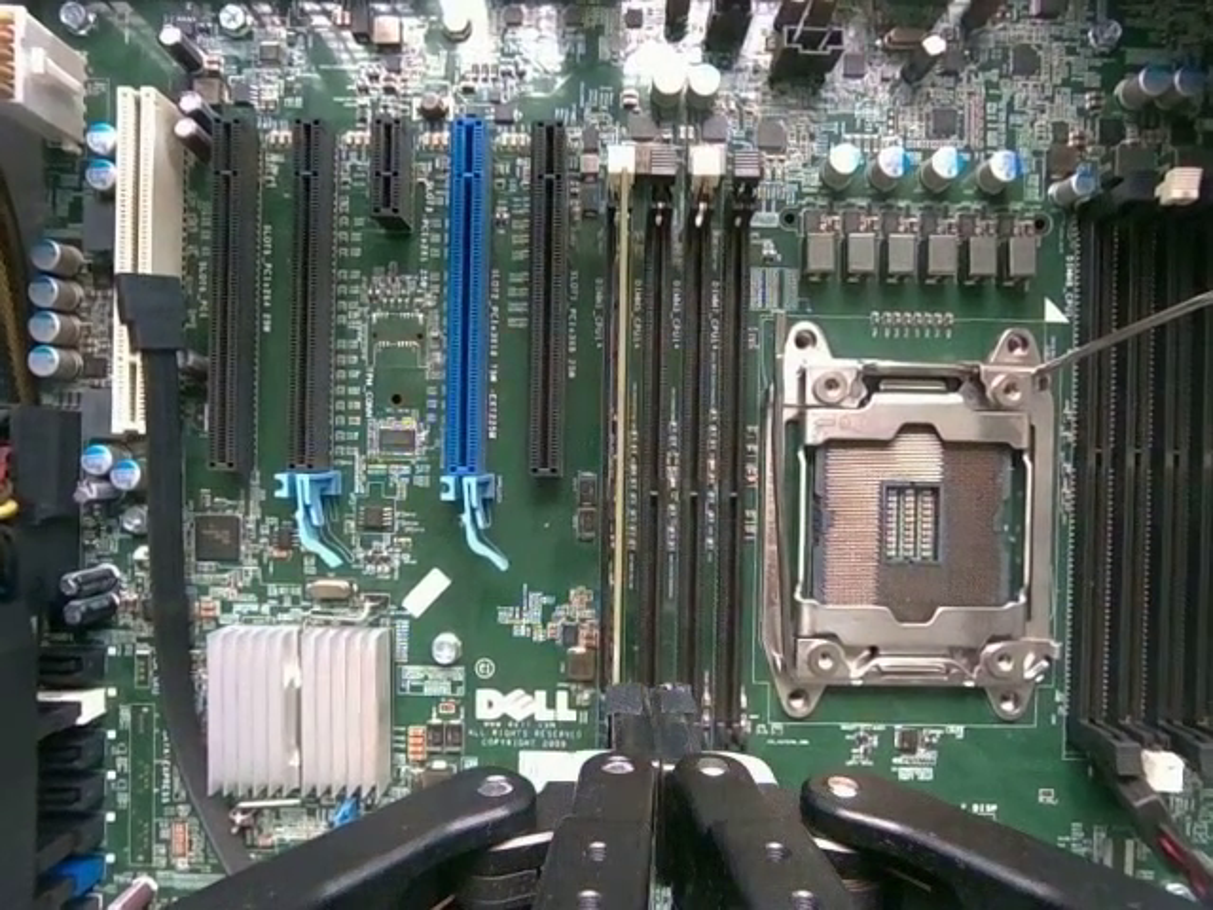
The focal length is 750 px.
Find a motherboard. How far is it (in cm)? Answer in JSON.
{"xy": [626, 332], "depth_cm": 19.3}
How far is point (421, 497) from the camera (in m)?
0.197
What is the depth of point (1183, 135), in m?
0.196
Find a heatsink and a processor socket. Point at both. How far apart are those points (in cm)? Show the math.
Heatsink: at (296, 696), depth: about 19.0 cm
Processor socket: at (906, 473), depth: about 19.3 cm
Gap across the image: about 16.7 cm
Depth gap = 19.3 - 19.0 = 0.3 cm
Distance = sqrt(gap across the image^2 + depth gap^2) = sqrt(16.7^2 + 0.3^2) = 16.7 cm
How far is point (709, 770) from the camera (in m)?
0.110
